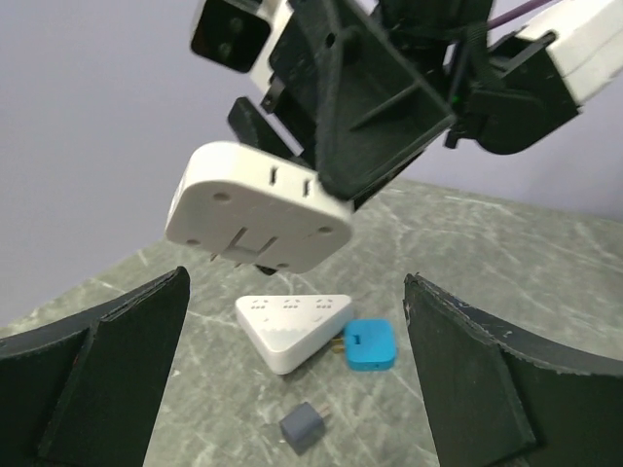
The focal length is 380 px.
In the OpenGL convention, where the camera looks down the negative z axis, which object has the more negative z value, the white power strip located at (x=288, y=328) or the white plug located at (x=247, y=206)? the white power strip
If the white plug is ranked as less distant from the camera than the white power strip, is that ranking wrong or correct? correct
